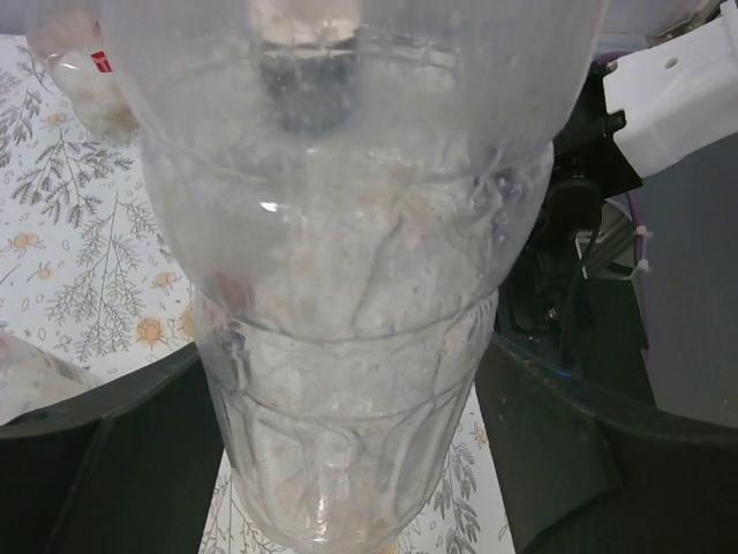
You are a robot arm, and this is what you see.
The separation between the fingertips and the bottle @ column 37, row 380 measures 193 mm.
